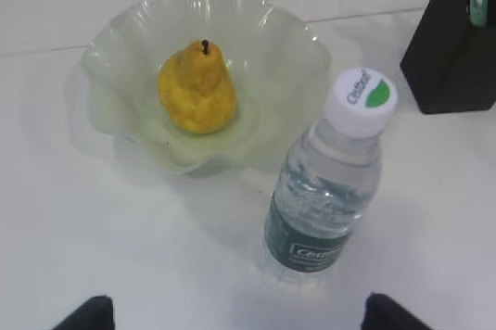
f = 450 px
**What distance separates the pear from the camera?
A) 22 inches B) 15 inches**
B) 15 inches

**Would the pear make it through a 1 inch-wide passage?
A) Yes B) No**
B) No

